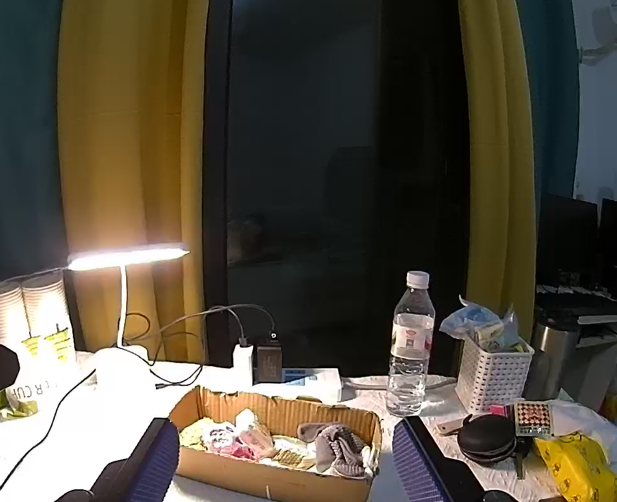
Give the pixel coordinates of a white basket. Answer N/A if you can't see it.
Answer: (491, 376)
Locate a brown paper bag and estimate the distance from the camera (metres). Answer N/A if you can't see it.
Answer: N/A
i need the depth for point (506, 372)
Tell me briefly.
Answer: Roughly 0.541 m from the viewpoint.
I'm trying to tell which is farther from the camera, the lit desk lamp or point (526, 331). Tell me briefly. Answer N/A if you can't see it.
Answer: Farther: point (526, 331)
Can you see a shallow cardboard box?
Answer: Yep
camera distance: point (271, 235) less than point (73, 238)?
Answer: Nope
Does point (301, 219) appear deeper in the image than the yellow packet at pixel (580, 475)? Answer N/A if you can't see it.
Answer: Yep
